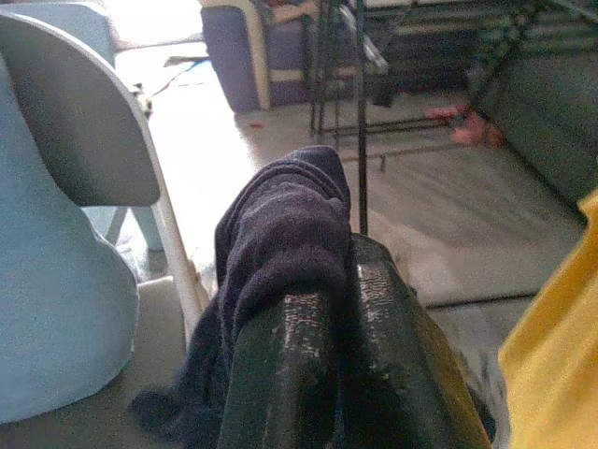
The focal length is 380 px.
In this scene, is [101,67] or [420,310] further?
[101,67]

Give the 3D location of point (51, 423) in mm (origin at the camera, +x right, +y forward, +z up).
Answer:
(-266, 404, -211)

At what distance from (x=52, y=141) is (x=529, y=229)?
113.8cm

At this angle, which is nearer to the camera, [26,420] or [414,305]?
[414,305]

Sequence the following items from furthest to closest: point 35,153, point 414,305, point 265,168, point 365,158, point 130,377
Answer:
point 365,158 > point 130,377 > point 35,153 > point 265,168 > point 414,305

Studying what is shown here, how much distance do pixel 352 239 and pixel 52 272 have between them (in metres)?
0.320

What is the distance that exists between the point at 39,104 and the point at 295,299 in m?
0.365

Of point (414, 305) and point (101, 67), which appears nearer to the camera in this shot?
point (414, 305)

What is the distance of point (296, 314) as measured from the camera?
58 millimetres

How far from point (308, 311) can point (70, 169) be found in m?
0.356

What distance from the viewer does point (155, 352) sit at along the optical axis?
0.458m

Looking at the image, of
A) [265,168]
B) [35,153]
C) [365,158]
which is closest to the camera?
[265,168]

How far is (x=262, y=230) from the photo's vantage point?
0.071 m

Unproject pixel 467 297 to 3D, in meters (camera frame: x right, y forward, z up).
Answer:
(0.404, 0.926, -0.178)

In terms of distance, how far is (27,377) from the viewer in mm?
346

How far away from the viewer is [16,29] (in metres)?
0.312

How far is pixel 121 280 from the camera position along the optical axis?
371 millimetres

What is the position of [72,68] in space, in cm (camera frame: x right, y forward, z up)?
(-19.6, 32.3, 13.3)

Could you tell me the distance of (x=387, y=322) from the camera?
0.193 feet

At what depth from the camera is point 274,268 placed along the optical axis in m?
0.064

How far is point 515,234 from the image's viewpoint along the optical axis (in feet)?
3.486

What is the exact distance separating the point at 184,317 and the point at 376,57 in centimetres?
53.8

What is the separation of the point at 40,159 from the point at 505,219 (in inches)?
44.57
